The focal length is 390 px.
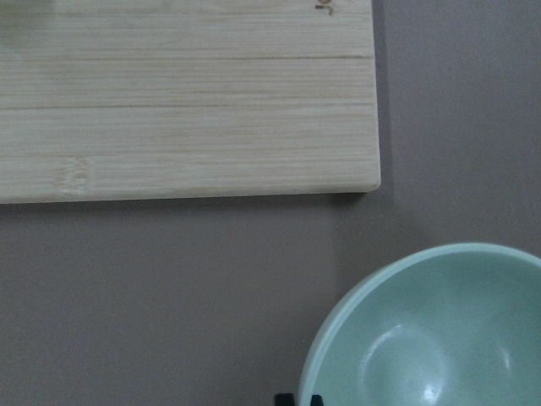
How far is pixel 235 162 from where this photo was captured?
0.19m

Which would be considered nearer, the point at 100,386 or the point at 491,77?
the point at 100,386

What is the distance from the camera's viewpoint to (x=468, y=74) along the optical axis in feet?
0.69

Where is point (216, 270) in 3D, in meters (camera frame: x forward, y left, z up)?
(0.197, 0.027, -0.032)

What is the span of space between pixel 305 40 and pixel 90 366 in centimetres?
18.9

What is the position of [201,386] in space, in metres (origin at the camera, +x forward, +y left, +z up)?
(0.193, 0.034, -0.089)

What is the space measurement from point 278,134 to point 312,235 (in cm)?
5.4

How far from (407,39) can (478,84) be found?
0.04 metres

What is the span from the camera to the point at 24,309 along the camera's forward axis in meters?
0.19

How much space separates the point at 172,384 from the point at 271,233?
8.8cm

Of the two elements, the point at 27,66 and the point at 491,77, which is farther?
the point at 491,77

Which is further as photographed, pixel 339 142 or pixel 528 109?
pixel 528 109

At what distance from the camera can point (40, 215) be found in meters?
0.19

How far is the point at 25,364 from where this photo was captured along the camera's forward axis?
187mm

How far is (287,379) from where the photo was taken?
19.6 centimetres

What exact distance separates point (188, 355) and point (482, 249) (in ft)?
0.48

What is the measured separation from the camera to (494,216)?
208mm

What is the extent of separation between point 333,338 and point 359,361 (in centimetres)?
2.1

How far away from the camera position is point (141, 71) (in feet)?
0.61

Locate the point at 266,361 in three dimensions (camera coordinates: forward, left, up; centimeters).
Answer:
(19.6, 0.2, -7.8)

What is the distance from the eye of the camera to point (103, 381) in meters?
0.19
